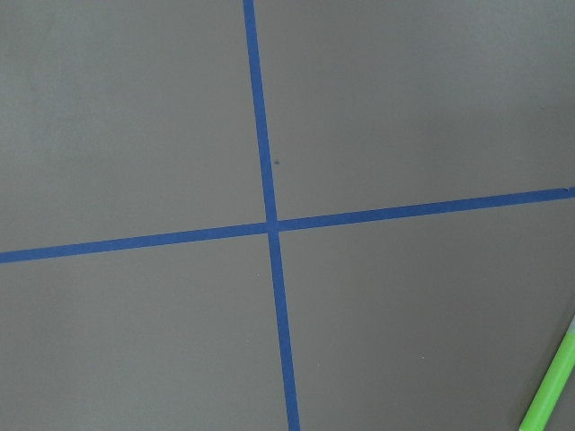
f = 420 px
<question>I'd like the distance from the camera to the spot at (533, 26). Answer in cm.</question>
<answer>39.2 centimetres</answer>
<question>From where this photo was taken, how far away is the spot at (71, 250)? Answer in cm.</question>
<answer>39.2 centimetres</answer>
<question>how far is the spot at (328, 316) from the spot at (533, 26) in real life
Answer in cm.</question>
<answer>33.4 centimetres</answer>
